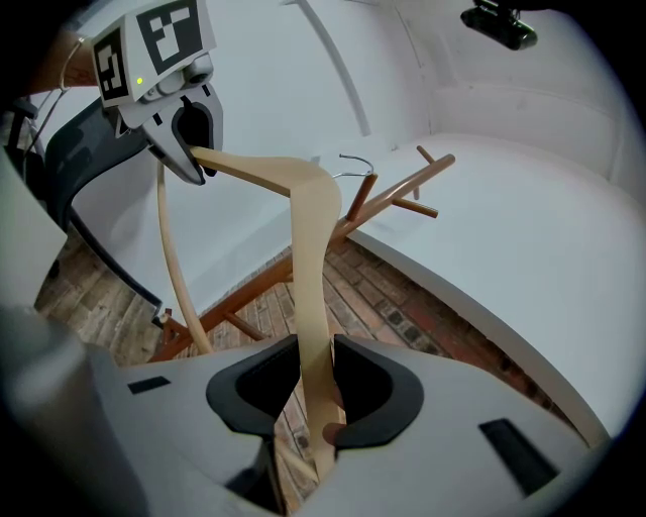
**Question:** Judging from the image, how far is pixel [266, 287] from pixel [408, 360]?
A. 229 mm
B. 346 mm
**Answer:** A

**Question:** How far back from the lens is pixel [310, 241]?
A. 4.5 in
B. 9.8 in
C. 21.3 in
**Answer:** A

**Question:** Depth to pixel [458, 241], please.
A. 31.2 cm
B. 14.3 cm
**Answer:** A

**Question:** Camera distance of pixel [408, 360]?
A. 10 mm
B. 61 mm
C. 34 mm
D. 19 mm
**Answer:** B

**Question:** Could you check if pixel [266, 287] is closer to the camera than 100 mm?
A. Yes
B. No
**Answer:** B

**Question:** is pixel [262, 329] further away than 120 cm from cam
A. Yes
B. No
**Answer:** B

